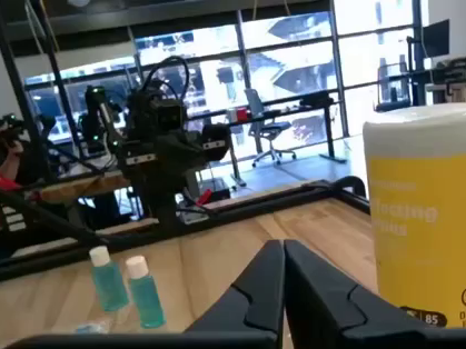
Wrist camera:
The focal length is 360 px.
Q: What two moves in the plane normal to the approach direction would put the TCP in line with the white lid at 138,271?
A: Move the gripper 15 cm to the left and 18 cm down.
Q: what is distance of the white lid at 138,271 to the camera
A: The white lid at 138,271 sits about 42 cm away.
